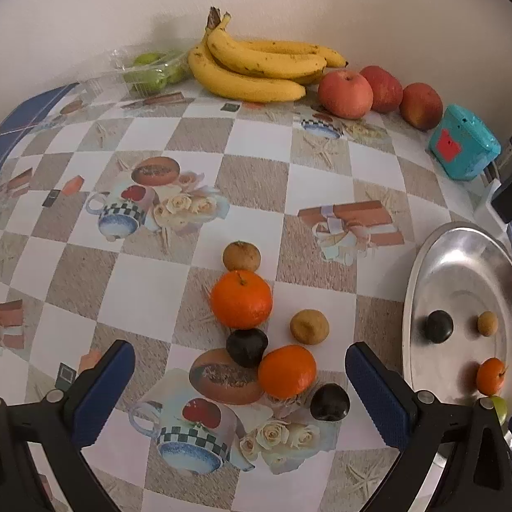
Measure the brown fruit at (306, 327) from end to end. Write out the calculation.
Actual size ≈ 2.5 cm
Edges: (292, 335), (326, 318)
Size in pixels = sqrt((326 - 292)^2 + (335 - 318)^2) = 38 px
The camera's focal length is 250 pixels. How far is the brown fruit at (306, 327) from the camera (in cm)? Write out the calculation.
Depth = focal length * actual size / size in pixels = 250 * 2.5 / 38 = 16.4 cm
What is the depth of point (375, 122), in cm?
27.4
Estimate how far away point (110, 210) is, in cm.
21.9
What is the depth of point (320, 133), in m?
0.26
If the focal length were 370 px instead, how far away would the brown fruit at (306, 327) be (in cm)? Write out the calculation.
Depth = focal length * actual size / size in pixels = 370 * 2.5 / 38 = 24.3 cm
